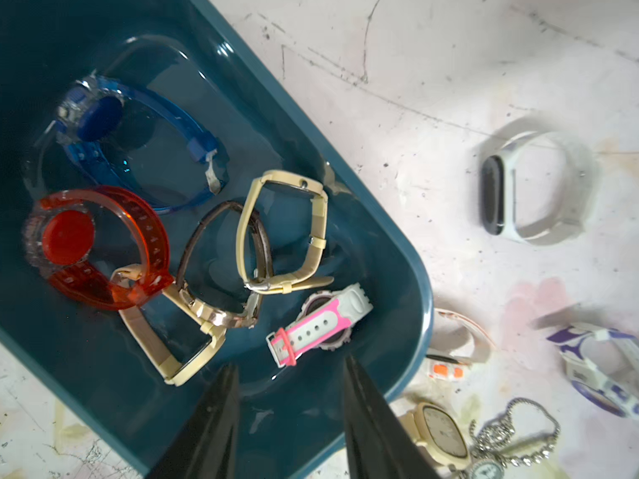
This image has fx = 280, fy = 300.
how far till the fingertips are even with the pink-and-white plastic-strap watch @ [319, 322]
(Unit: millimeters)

50 mm

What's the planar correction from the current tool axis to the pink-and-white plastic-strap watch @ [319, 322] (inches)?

right 0.6 in; down 1.0 in

